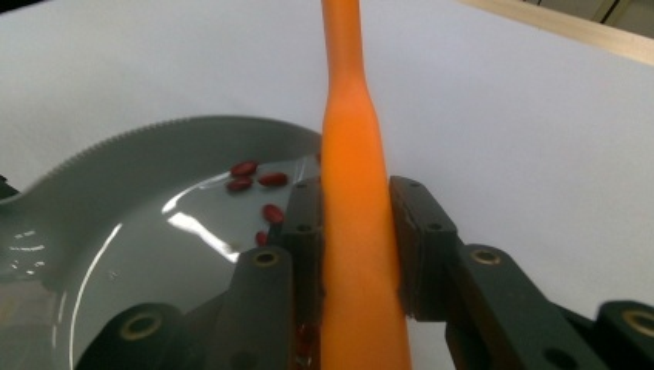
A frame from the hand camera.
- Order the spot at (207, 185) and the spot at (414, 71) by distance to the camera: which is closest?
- the spot at (207, 185)
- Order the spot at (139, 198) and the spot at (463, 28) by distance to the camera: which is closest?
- the spot at (139, 198)
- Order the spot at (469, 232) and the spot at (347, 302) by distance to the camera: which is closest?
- the spot at (347, 302)
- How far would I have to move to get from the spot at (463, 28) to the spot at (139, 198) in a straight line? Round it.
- 30 centimetres
